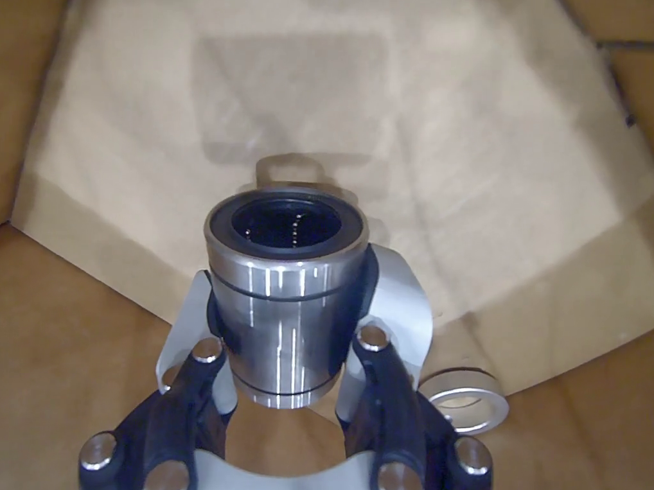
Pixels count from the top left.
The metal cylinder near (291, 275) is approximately 1.8 in in width.
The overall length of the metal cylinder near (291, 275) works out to 3.1 in.
